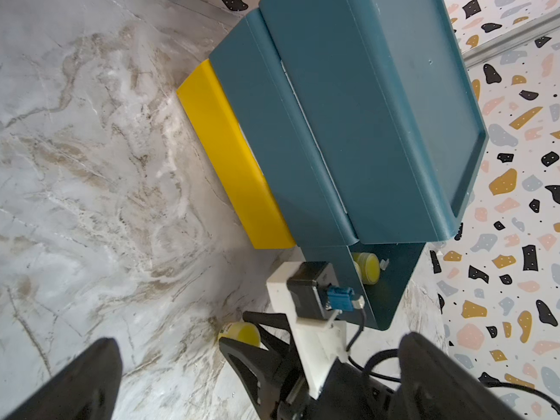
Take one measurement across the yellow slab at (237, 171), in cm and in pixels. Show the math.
True size ≈ 19.8 cm
Edges: (191, 74), (275, 248)
Size in the image = √((275 − 191)² + (248 − 74)²) = 193 px
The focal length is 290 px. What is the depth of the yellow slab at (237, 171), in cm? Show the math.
Depth = focal length × true size / size in the image = 290 × 19.8 / 193 = 29.8 cm
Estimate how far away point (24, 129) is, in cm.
24.3
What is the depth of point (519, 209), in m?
0.62
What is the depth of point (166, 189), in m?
0.31
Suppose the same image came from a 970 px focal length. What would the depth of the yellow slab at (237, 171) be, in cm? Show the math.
Depth = focal length × true size / size in the image = 970 × 19.8 / 193 = 99.5 cm
